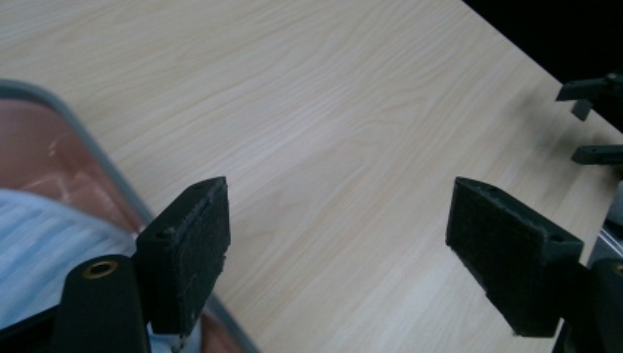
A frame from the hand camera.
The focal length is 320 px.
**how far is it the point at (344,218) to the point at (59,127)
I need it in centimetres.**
21.1 cm

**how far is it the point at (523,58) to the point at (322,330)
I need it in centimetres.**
47.0 cm

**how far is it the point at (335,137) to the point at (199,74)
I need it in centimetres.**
14.5 cm

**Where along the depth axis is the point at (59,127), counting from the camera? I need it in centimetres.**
19.2 cm

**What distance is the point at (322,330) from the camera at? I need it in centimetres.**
23.4 cm

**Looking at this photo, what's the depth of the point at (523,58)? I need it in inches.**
18.0 in

